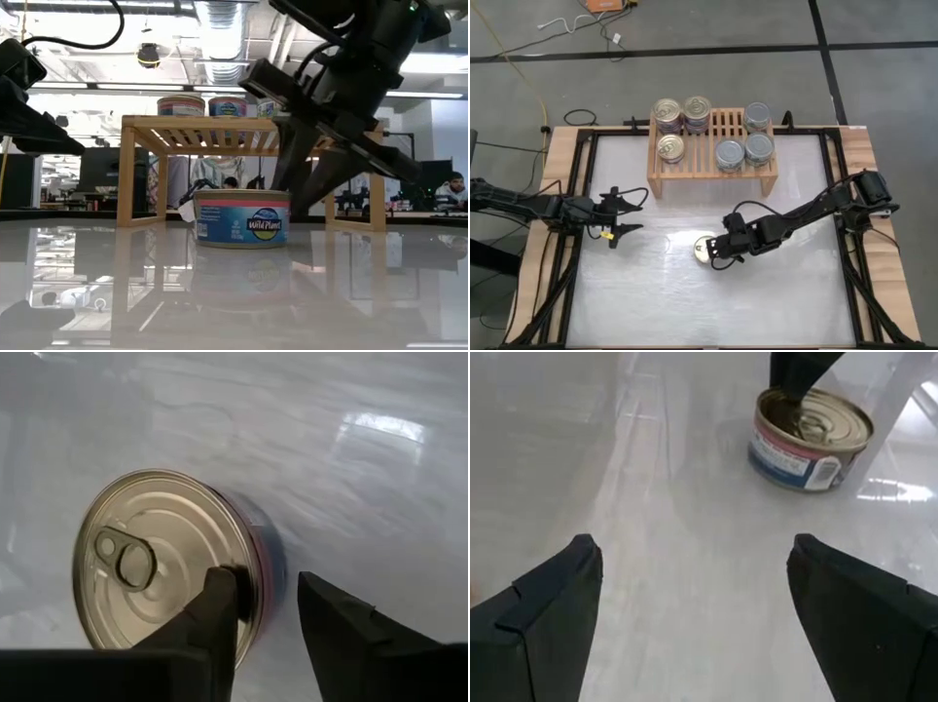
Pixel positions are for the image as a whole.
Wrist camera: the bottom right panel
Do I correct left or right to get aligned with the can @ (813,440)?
right
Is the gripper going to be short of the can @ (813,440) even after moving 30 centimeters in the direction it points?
no
